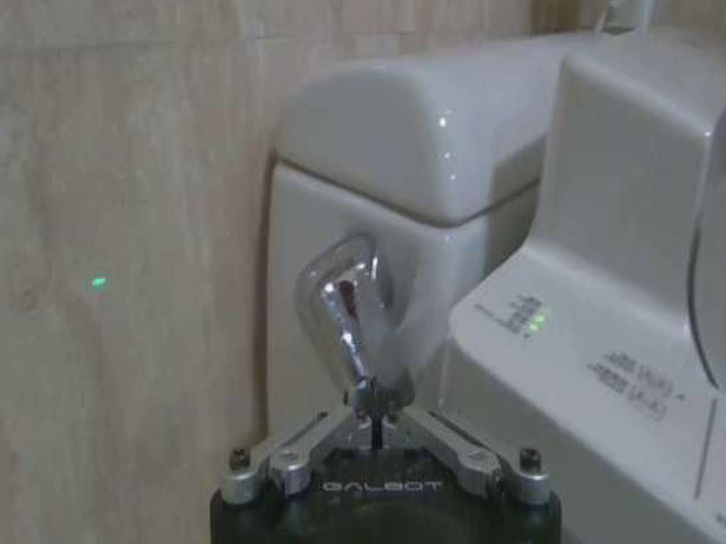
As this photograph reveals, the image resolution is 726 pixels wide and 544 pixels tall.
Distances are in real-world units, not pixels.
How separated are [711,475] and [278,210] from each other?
260mm

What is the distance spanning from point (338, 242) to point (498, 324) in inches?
4.64

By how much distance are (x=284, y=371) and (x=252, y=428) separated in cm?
4.5

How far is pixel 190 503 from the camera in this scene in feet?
1.00

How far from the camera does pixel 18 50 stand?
20.3 centimetres

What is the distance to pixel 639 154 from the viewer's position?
0.19 m

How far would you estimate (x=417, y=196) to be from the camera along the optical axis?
0.782ft

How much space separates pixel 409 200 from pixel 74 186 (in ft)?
0.59

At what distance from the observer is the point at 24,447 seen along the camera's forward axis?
224mm

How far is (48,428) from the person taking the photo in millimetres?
232

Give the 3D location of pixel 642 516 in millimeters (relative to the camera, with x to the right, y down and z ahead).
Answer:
(85, 56, 134)

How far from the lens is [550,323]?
0.604ft

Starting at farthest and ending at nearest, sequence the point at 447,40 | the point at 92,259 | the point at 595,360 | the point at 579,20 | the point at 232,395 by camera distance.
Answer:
the point at 579,20, the point at 447,40, the point at 232,395, the point at 92,259, the point at 595,360

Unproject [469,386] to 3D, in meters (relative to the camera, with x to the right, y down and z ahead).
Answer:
(0.040, 0.033, 0.169)

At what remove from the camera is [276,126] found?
0.33 meters

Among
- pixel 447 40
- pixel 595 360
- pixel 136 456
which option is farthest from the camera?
pixel 447 40

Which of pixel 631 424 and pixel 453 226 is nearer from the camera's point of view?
pixel 631 424

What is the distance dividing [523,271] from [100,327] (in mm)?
233

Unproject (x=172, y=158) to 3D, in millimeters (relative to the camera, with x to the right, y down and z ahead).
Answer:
(-119, -53, 268)

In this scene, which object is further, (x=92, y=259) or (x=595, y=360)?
(x=92, y=259)

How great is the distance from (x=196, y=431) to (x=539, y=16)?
726 mm

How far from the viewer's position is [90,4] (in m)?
0.22

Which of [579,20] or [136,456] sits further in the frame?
[579,20]
